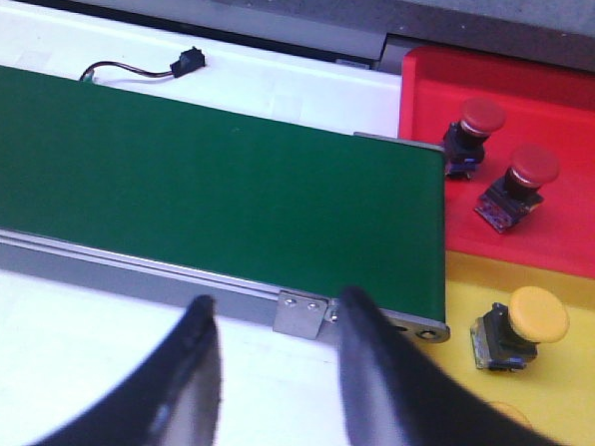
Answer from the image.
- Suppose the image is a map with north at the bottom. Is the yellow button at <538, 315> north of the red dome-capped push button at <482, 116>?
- yes
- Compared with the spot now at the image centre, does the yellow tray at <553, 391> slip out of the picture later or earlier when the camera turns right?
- later
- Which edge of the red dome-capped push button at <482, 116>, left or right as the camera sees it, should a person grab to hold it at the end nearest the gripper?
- left
